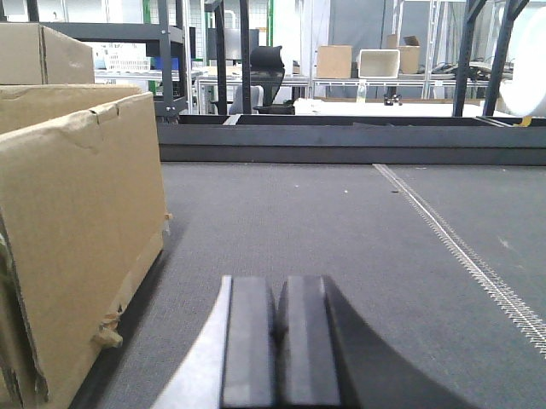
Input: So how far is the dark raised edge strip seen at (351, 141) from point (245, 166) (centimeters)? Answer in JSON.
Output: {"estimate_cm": 24.5}
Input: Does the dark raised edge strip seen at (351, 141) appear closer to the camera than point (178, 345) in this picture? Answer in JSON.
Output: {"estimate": false}
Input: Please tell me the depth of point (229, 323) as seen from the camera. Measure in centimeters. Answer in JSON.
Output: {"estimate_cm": 8.8}
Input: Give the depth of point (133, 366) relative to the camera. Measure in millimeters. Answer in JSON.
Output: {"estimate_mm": 329}
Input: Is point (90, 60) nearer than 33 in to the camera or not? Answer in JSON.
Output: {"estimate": false}
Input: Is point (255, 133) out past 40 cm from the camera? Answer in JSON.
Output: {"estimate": true}
